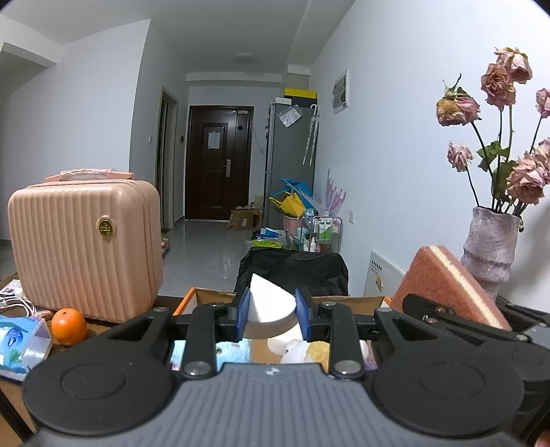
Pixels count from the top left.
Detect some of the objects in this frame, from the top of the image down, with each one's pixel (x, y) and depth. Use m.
dried pink rose: [463, 110], 0.239 m
gray refrigerator: [286, 146], 2.824 m
dried pink rose: [458, 154], 0.425 m
pink suitcase: [92, 248], 0.315 m
black bag: [322, 274], 1.156 m
orange fruit: [68, 326], 0.272 m
plush toy: [296, 351], 0.270 m
blue plastic package: [230, 352], 0.228 m
orange cardboard box: [260, 353], 0.355 m

